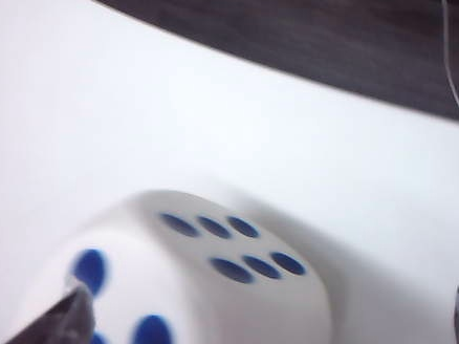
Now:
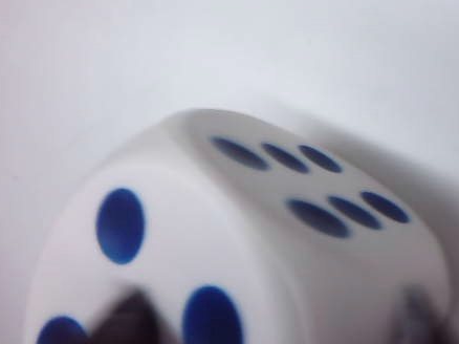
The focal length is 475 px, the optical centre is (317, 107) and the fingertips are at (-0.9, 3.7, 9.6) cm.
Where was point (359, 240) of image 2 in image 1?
[262, 286]
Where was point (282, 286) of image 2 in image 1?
[203, 316]
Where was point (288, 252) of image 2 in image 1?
[211, 292]
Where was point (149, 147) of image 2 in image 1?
[112, 220]
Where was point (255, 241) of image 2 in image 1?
[184, 286]
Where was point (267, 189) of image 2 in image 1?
[196, 250]
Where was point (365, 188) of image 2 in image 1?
[275, 249]
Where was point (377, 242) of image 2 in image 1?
[276, 288]
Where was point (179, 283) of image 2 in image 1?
[130, 313]
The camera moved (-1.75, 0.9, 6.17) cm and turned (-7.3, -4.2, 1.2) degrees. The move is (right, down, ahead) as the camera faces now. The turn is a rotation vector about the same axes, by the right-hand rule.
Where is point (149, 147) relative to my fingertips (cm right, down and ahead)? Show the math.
Match in image 1: (112, 220)
Lens distortion: small, but the point shifts too little to triangulate reliably
Depth by eye ~ 10.7 cm
Right of the camera = (x - centre x) * depth / focal length = (149 - 317) * 10.7 / 475 = -3.8 cm
Down from the camera = (y - centre y) * depth / focal length = (147 - 107) * 10.7 / 475 = 0.9 cm
From the fingertips = (right, down, depth) - fingertips = (-3.8, 0.9, 10.7) - (-0.9, 3.7, 9.6) = (-2.9, -2.8, 1.1) cm
Would the fingertips close on that exact spot? no
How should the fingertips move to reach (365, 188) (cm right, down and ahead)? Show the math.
Match in image 1: (275, 249)
Lens distortion: small
With the camera's turn undone = (275, 249) rotated by (7.3, 4.2, -1.2) degrees = (313, 185)
Shift in x = 313 - 365 = -52 px
Pixels from centre = 313 - 317 = -4 px
Depth = (focal length * move right - pixels from centre * move ahead) / shift = (475 * (-1.75) - (-4) * 6.17) / (-52) = (-831.25 - (-24.68)) / (-52) = -806.57 / (-52) = 15.5 cm
Right of the camera = (x - centre x) * depth / focal length = (365 - 317) * 15.5 / 475 = 1.6 cm
Down from the camera = (y - centre y) * depth / focal length = (188 - 107) * 15.5 / 475 = 2.6 cm
From the fingertips = (right, down, depth) - fingertips = (1.6, 2.6, 15.5) - (-0.9, 3.7, 9.6) = (2.5, -1.1, 5.9) cm
Would the fingertips close on that exact spot? no
